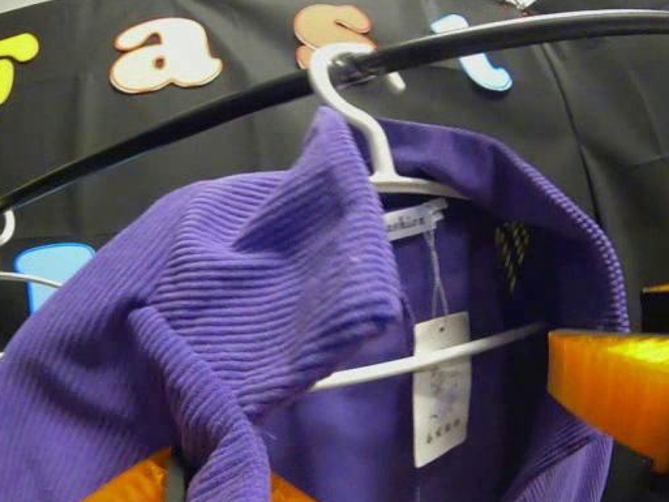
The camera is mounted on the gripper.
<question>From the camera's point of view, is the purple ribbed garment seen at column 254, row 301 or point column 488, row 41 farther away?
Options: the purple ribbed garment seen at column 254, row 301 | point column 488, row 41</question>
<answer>point column 488, row 41</answer>
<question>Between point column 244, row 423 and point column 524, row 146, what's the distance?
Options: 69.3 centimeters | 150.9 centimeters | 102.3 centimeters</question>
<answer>102.3 centimeters</answer>
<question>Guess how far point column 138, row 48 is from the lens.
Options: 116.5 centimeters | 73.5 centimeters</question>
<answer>73.5 centimeters</answer>
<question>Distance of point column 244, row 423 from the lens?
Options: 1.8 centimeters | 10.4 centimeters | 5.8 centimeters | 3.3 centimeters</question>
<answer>10.4 centimeters</answer>
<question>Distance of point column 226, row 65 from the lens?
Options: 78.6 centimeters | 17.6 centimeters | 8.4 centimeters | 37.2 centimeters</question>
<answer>78.6 centimeters</answer>
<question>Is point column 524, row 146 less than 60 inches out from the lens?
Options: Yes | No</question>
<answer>Yes</answer>
